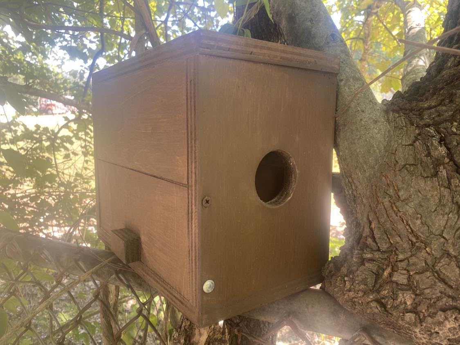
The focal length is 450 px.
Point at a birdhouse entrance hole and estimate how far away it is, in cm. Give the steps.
Position in the image: (275, 178)
Edge pixels: (271, 205), (280, 150)
Span in pixels = √((280 - 271)² + (205 - 150)²) = 56 px
True span ≈ 7.0 cm
Depth = focal length × true span / span in pixels = 450 × 7.0 / 56 = 56.2 cm
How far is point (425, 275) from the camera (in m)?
0.42
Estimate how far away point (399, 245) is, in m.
0.44
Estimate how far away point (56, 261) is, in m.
0.60
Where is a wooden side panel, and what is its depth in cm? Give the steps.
Position in the image: (229, 173)
Edge pixels: (254, 305), (268, 65)
Span in pixels = √((268 - 254)² + (305 - 65)²) = 240 px
True span ≈ 23.5 cm
Depth = focal length × true span / span in pixels = 450 × 23.5 / 240 = 44.1 cm
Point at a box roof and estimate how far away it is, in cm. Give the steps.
Position in the image: (225, 50)
Edge pixels: (93, 75), (335, 55)
Span in pixels = √((335 - 93)² + (75 - 55)²) = 243 px
True span ≈ 22.9 cm
Depth = focal length × true span / span in pixels = 450 × 22.9 / 243 = 42.4 cm
